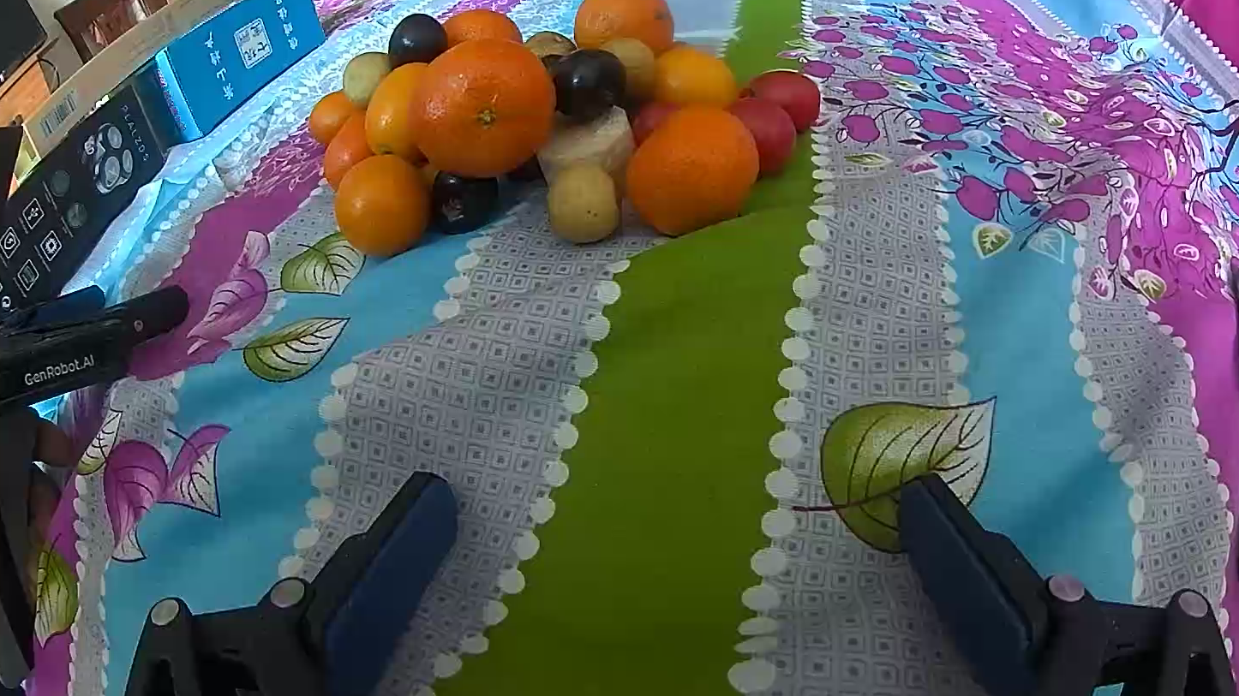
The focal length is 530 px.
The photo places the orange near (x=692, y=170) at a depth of 14.3 cm.
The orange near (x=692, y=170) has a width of 4.1 cm.
